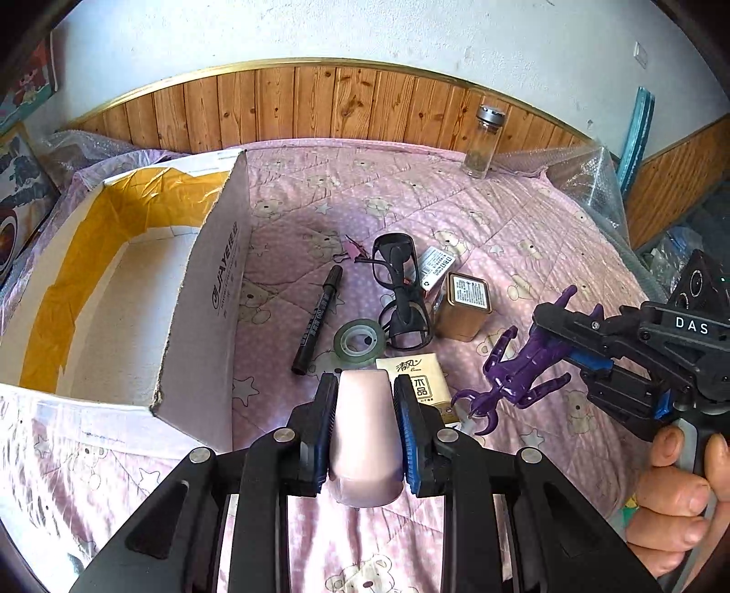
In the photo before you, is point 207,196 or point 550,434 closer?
point 550,434

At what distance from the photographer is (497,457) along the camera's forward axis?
0.071m

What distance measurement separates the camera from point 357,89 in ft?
1.628

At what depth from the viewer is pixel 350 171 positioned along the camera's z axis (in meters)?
0.508

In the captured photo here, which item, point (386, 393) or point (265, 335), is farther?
point (265, 335)

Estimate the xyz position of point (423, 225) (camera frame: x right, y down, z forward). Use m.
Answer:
(0.089, -0.127, 0.407)

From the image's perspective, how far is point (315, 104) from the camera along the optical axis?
51.4 cm

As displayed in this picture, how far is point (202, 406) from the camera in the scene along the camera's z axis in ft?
0.465

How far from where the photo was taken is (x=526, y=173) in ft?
2.236

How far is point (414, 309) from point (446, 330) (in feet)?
0.141

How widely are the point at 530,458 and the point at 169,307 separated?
338 mm

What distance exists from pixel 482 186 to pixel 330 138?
0.378 meters

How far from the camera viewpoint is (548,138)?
0.596 meters

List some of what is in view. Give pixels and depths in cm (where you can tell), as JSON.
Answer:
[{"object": "tissue pack", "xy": [417, 379]}, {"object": "black marker", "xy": [317, 315], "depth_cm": 26.7}, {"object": "glass jar", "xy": [481, 142]}, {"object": "small white printed carton", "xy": [435, 265], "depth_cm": 32.6}, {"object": "pink teddy-bear quilt", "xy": [524, 219], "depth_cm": 48.6}, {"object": "gold tin", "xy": [462, 310], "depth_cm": 25.2}]

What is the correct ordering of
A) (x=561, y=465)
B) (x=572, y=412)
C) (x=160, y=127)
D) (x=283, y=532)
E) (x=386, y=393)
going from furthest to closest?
(x=160, y=127)
(x=572, y=412)
(x=561, y=465)
(x=386, y=393)
(x=283, y=532)

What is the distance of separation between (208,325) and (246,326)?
0.307 feet

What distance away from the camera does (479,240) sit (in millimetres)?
409

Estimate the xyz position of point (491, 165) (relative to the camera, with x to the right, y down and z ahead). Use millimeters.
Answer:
(357, -405, 657)
